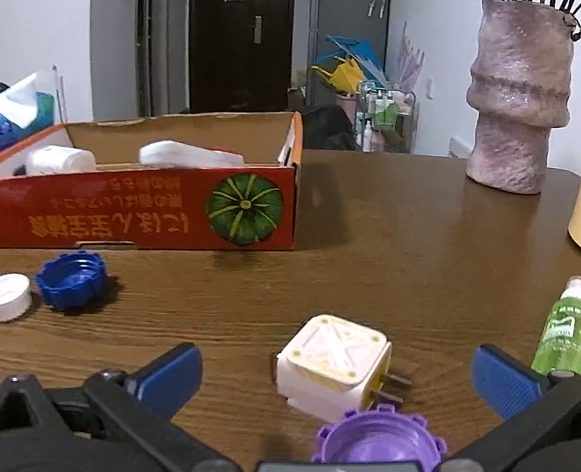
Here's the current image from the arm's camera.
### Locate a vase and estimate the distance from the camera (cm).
514,105, 42 centimetres

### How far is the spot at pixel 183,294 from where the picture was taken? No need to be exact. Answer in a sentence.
It's about 28 centimetres away.

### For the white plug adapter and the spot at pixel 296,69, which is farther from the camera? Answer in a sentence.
The farther one is the spot at pixel 296,69.

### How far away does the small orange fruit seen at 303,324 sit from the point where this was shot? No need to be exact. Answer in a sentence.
I can't find the small orange fruit in this picture.

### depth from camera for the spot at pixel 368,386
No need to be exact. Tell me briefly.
Maybe 17 centimetres.

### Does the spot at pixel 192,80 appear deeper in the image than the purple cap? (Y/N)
Y

